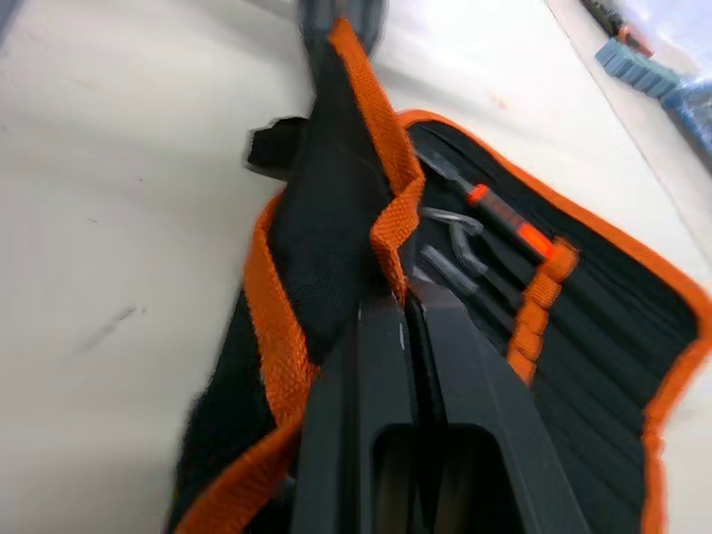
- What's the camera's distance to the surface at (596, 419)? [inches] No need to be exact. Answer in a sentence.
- From the viewpoint of this photo, the surface at (596, 419) is 6 inches away.
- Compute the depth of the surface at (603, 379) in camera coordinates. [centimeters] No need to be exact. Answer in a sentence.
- Relative to the camera, the surface at (603, 379) sits at a depth of 17 centimeters.
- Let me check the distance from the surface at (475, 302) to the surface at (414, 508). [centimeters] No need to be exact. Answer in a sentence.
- Taking depth into account, the surface at (475, 302) and the surface at (414, 508) are 10 centimeters apart.
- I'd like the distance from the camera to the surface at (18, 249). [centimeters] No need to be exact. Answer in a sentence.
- From the lens, the surface at (18, 249) is about 11 centimeters away.
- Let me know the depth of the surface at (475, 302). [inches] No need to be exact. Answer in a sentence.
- The range from the camera to the surface at (475, 302) is 6 inches.
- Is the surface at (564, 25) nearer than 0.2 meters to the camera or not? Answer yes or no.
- No.
